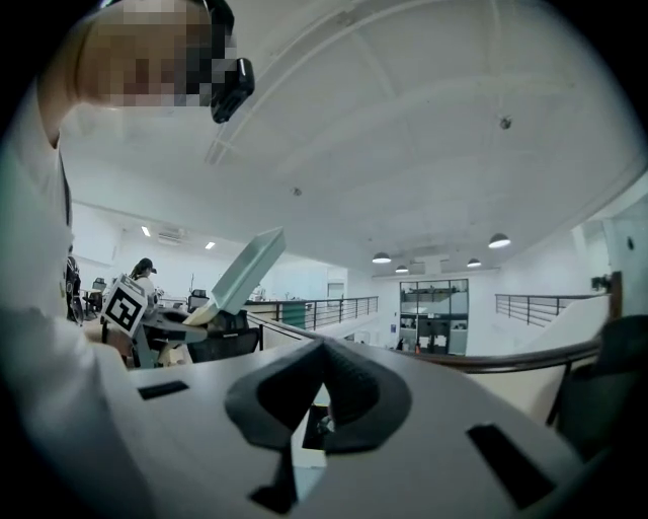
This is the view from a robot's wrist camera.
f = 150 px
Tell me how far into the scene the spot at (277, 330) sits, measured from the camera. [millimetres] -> 1052 millimetres
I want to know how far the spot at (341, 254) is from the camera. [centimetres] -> 508.9 centimetres
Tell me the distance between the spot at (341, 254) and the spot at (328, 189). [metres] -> 2.333 metres
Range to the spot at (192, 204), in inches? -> 78.0 inches
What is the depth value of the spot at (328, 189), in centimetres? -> 332.5 centimetres
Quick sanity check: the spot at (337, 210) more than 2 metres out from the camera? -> yes
